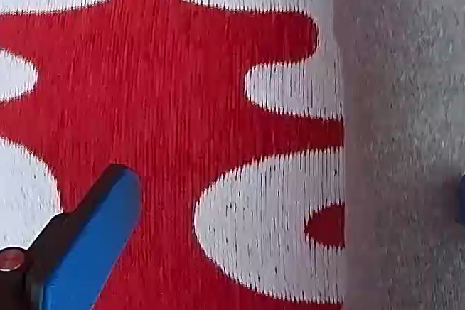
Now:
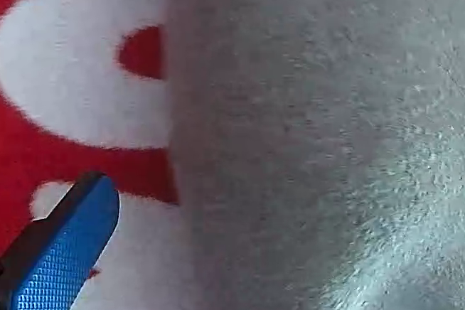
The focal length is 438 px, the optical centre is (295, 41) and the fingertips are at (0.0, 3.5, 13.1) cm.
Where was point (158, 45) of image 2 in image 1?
[342, 219]
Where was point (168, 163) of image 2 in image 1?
out of view
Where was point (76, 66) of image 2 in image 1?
[269, 234]
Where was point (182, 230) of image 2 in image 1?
out of view
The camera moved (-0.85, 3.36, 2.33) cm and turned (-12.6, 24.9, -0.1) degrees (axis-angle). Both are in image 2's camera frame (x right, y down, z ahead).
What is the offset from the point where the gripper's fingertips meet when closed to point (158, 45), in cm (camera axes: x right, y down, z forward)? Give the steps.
Match in image 1: (342, 219)
Lens distortion: too large to triangulate
Depth by eye ≈ 14.7 cm
Right of the camera ≈ -4.8 cm
Down from the camera ≈ 0.2 cm
Offset = (right, down, depth) - fingertips = (-4.8, 0.2, 14.7) - (0.0, 3.5, 13.1) = (-4.8, -3.3, 1.6) cm
Between the fingers? no
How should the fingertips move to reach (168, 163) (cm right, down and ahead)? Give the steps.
Match in image 1: out of view, so can't triangulate
Depth by eye ≈ 14.2 cm
Right of the camera ≈ -4.4 cm
Down from the camera ≈ 4.2 cm
Offset = (right, down, depth) - fingertips = (-4.4, 4.2, 14.2) - (0.0, 3.5, 13.1) = (-4.4, 0.7, 1.1) cm
Between the fingers? maybe
